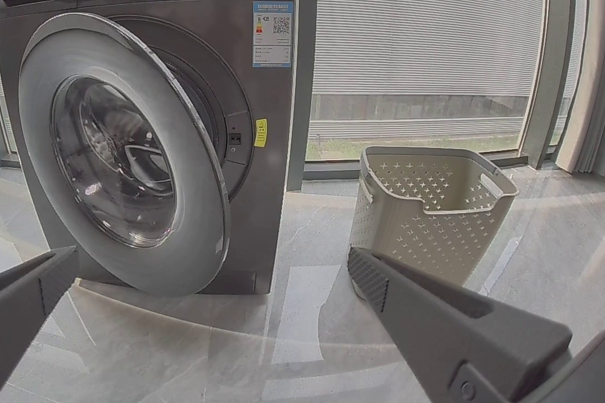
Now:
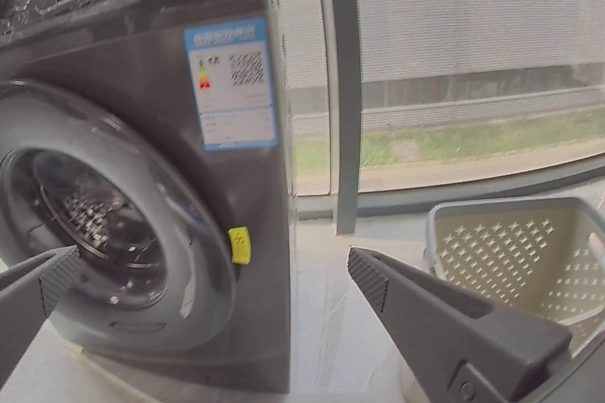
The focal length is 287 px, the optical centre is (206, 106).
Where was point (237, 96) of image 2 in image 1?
[274, 38]
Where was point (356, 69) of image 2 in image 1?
[310, 59]
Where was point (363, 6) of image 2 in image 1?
[319, 15]
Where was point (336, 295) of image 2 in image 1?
[291, 230]
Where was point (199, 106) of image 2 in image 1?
[253, 42]
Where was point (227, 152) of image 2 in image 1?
[263, 69]
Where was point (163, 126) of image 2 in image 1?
[230, 52]
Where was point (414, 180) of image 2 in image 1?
[346, 153]
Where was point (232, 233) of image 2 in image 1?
[257, 124]
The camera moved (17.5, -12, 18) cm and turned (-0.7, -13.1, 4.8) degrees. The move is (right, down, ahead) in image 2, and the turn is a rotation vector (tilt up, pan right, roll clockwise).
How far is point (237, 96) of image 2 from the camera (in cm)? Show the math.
Match in image 1: (274, 38)
Lens distortion: small
Without the rotation = (274, 38) rotated by (0.7, 13.1, -4.8) degrees = (342, 20)
Shift in x = 342 − 237 = 105 px
Pixels from centre = 342 − 206 = 136 px
Depth = (focal length × move right − pixels from centre × move ahead) / shift = (287 × 17.5 − 136 × 18) / 105 = (5022.5 − 2448) / 105 = 2574.5 / 105 = 24.5 cm
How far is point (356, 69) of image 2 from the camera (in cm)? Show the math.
Match in image 1: (310, 59)
Lens distortion: too large to triangulate
Depth ≈ 66.2 cm
